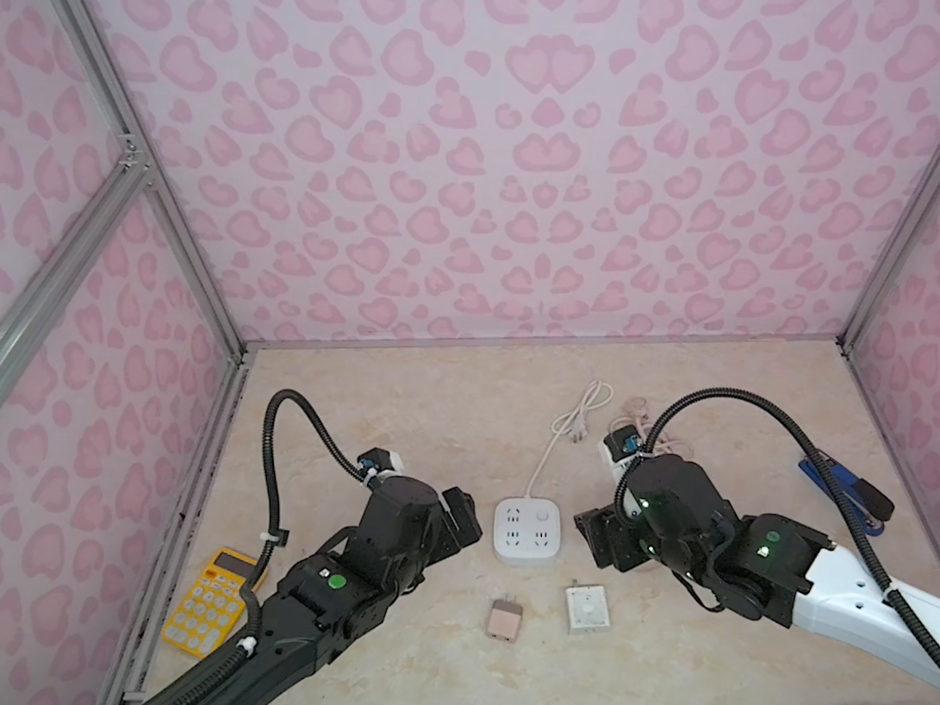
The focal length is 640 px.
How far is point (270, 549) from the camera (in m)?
0.64
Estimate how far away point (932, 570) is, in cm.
93.7
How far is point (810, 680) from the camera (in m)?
0.84
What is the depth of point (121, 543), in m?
0.94
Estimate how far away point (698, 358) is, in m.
1.22
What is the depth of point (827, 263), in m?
1.14
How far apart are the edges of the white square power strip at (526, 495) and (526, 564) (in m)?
0.10
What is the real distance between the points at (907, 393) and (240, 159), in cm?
115.7
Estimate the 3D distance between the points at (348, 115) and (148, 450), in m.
0.59
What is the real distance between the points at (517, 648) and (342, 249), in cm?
70.7
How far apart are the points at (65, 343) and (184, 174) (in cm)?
33.1
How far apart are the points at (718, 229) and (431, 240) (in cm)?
48.4
